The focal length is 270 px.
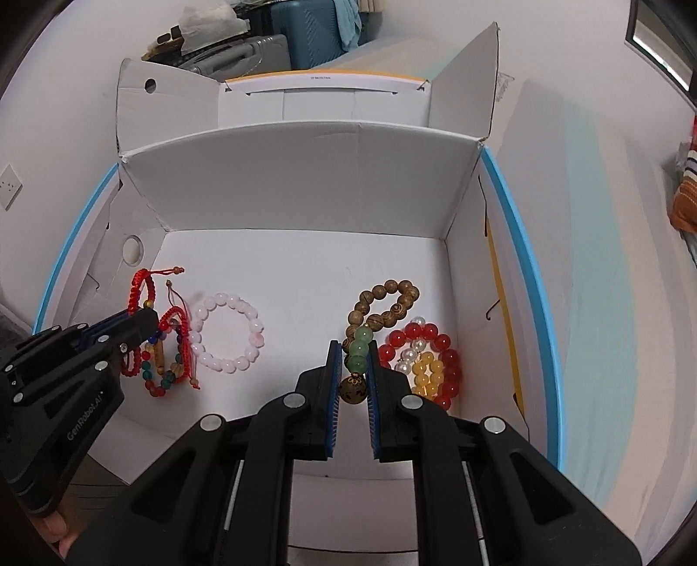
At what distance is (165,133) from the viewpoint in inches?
8.87

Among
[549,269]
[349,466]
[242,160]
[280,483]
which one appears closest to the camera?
[280,483]

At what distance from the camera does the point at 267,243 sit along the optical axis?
0.259 m

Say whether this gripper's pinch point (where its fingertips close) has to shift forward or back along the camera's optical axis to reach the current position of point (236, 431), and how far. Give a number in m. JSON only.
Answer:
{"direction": "back", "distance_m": 0.064}

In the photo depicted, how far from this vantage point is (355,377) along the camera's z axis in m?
0.109

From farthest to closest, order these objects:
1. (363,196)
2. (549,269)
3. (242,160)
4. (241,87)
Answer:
1. (241,87)
2. (549,269)
3. (363,196)
4. (242,160)

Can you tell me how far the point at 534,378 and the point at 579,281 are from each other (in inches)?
9.65

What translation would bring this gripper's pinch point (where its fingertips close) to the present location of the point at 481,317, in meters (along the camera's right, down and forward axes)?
(0.086, -0.013, 0.042)

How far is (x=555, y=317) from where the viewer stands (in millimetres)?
223

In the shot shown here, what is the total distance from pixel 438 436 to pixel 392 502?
158 mm

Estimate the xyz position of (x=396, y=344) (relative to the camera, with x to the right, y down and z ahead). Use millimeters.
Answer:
(31, 47, 201)

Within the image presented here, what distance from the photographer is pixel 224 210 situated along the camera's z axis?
24.3 cm

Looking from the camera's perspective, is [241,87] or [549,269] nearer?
[549,269]

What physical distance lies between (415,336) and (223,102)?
1.487 feet

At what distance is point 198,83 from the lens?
26.1cm

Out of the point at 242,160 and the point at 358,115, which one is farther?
the point at 358,115

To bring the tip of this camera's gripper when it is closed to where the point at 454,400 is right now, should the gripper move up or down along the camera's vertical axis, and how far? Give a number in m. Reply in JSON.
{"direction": "down", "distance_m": 0.056}

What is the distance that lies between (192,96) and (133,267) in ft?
0.837

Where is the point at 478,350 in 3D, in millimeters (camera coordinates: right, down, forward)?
(85, 47, 171)

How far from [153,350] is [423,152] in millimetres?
291

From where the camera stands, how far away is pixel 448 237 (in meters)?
0.254

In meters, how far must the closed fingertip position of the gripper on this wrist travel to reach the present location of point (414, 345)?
0.087

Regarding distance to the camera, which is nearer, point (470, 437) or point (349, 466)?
point (470, 437)

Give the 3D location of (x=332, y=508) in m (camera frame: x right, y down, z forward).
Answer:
(-0.019, 0.172, 0.151)

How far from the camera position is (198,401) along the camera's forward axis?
0.183 m

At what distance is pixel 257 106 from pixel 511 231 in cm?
41.1

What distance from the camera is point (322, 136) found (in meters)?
0.176
